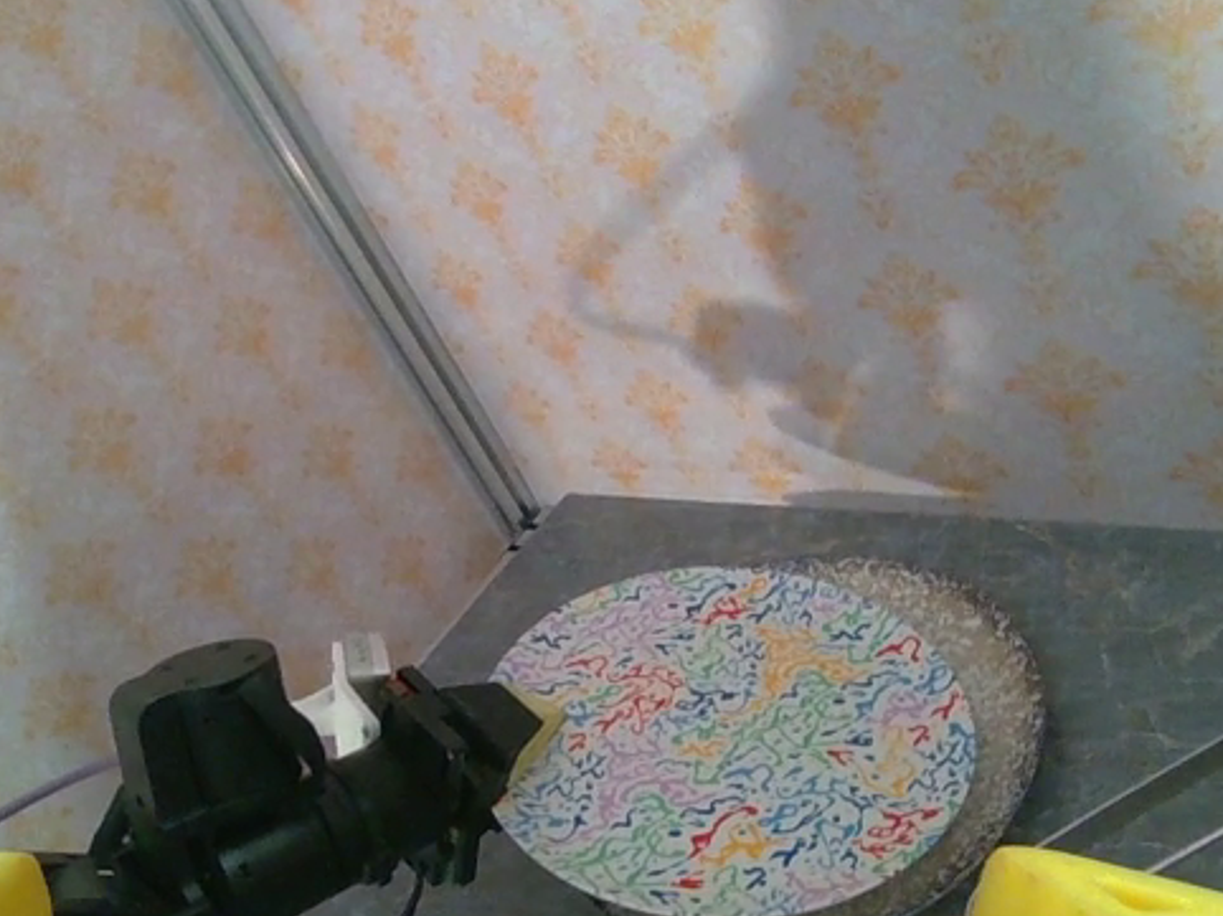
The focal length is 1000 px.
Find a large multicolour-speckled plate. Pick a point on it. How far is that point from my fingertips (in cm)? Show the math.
Where the fingertips would meet: at (511, 897), depth ≈ 9.3 cm
Large multicolour-speckled plate: at (759, 754), depth ≈ 49.9 cm
Forward = object depth - fingertip depth = 49.9 - 9.3 = 40.6 cm
Right of the fingertips ≈ 12.7 cm
Down from the fingertips ≈ 8.1 cm
Distance = √(forward² + right² + down²) = √(40.6² + 12.7² + 8.1²) = 43.3 cm
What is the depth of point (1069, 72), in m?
0.43
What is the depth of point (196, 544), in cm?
75.6
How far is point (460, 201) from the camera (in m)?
0.73
